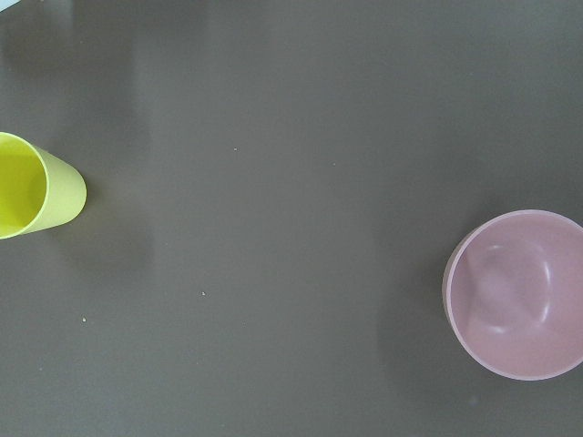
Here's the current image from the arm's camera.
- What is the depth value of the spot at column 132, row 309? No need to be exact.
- It's 38 centimetres away.
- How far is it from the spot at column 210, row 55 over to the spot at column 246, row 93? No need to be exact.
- They're about 5 centimetres apart.
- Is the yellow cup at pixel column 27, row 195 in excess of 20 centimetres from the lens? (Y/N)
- Y
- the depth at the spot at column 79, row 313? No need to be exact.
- 38 centimetres, roughly.
